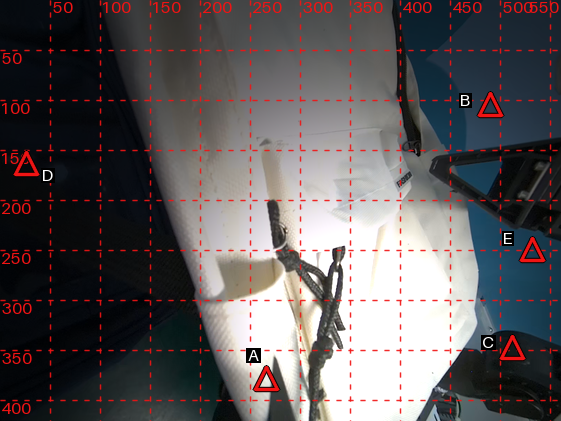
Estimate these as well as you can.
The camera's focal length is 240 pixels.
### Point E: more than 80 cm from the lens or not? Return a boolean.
False

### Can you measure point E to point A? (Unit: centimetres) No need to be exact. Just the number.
63

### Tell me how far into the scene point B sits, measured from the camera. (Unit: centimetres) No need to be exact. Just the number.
47

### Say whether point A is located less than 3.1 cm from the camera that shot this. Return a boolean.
False

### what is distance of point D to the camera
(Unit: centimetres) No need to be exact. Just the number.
12

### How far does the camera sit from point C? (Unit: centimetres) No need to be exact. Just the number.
32

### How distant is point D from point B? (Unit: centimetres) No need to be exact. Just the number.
65

